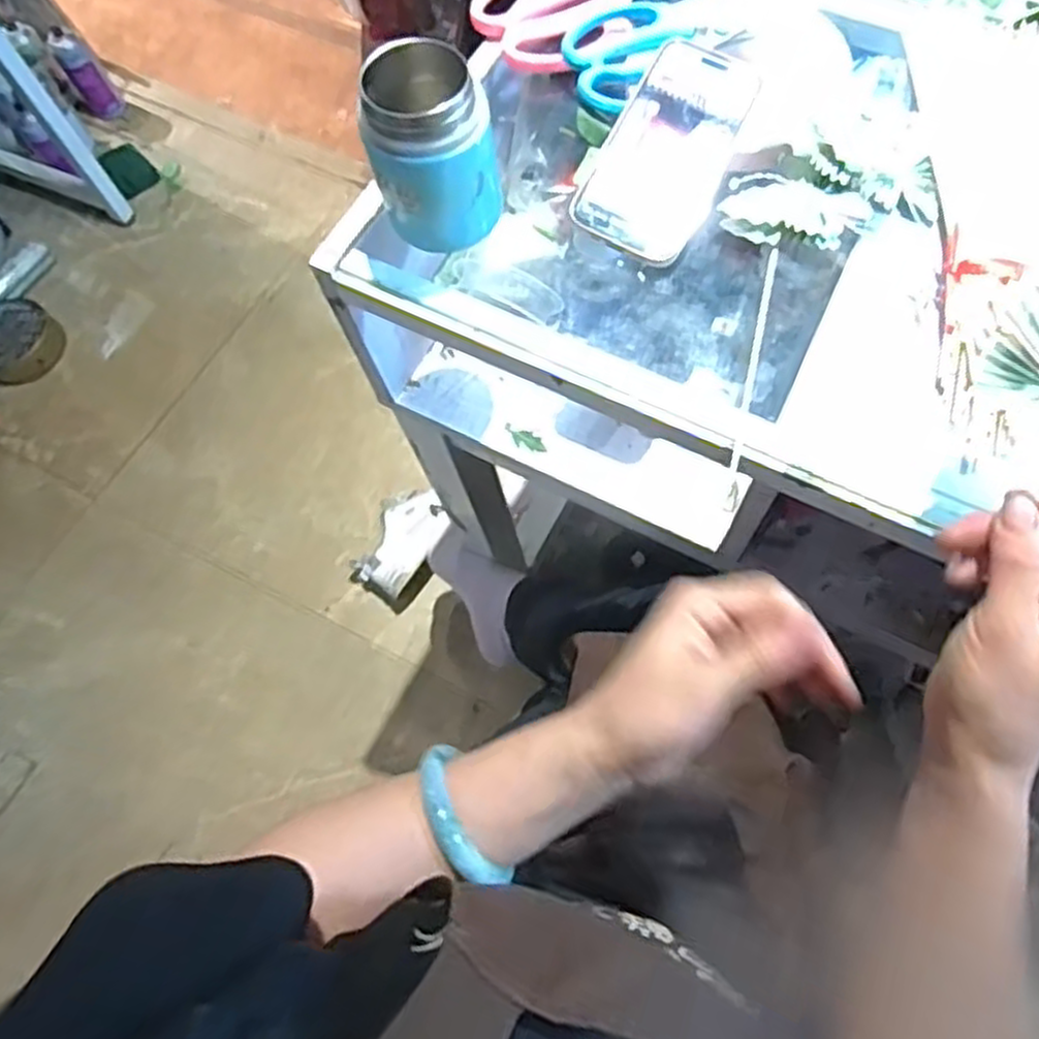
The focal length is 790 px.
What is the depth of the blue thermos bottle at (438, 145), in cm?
45.7
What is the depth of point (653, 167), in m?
0.492
